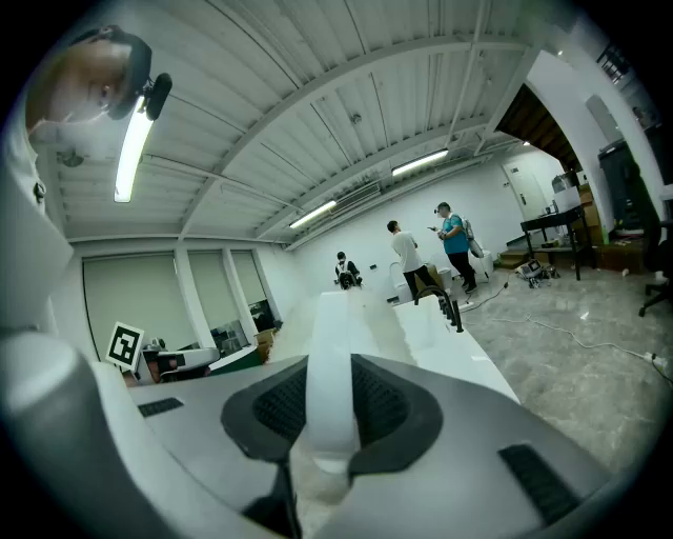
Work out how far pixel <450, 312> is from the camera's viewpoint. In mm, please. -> Approximately 834 millimetres.
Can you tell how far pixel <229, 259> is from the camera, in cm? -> Approximately 302.2 centimetres.
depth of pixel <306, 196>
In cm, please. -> Approximately 299.5 centimetres.
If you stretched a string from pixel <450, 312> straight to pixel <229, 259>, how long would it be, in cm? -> Approximately 371.3 centimetres.
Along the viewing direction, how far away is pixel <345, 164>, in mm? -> Approximately 2579 millimetres.
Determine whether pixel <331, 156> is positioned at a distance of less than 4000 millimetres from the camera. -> Yes.
